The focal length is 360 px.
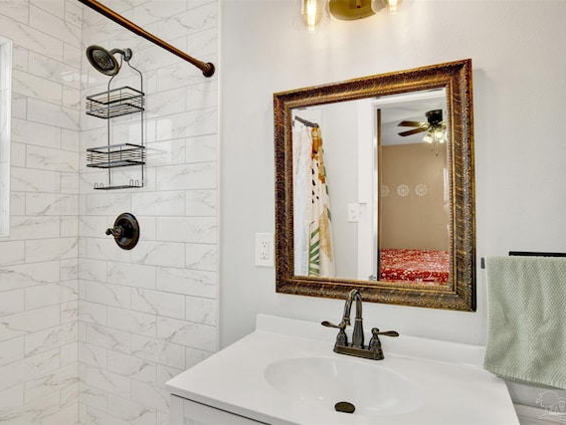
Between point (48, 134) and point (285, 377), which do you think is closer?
point (285, 377)

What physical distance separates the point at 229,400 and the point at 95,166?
51.4 inches

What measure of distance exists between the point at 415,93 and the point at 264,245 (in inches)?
29.8

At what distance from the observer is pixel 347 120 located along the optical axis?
1.28m

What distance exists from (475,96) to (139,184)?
141 centimetres

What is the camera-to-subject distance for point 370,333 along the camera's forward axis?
1.21m

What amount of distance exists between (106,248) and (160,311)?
1.51ft

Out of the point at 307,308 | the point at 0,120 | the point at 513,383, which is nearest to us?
the point at 513,383

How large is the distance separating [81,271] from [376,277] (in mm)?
1551

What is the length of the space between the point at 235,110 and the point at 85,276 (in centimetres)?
121

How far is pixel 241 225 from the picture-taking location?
57.3 inches

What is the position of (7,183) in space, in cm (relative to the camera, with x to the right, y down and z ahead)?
(-126, -13, 161)

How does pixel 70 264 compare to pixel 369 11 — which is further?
pixel 70 264

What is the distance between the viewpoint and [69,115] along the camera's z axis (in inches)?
73.5

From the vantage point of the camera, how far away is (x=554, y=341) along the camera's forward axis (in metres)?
0.97

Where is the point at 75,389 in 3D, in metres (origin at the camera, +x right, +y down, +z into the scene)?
(-1.11, 0.94, 1.89)

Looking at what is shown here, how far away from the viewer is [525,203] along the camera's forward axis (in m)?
1.06

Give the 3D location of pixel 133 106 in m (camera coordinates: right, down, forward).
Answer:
(-0.69, -0.49, 1.64)

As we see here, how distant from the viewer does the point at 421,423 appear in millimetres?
808

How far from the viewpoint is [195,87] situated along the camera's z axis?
5.07 feet

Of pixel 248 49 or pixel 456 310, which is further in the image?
pixel 248 49

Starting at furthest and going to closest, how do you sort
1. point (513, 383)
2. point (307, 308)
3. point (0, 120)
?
point (0, 120) → point (307, 308) → point (513, 383)

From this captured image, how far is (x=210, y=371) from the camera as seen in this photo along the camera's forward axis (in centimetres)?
103
